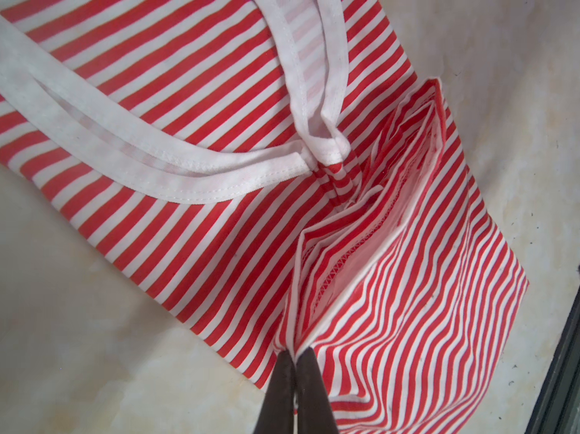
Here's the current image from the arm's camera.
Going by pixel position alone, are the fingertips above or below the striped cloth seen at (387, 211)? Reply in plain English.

In the image, the fingertips are below the striped cloth seen at (387, 211).

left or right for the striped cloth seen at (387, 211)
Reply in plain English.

Compared with the jaws, the striped cloth seen at (387, 211) is off to the right.

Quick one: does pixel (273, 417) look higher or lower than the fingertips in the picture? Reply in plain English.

In the picture, pixel (273, 417) appears lower than the fingertips.

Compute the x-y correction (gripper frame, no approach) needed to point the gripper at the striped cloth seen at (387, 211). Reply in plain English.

The alignment correction needed for the striped cloth seen at (387, 211) in the gripper's own frame is 51 mm right and 32 mm up.

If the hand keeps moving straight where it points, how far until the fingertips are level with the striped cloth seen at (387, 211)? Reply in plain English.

Measured along the approach axis, the fingertips are short of the striped cloth seen at (387, 211) by 62 mm.

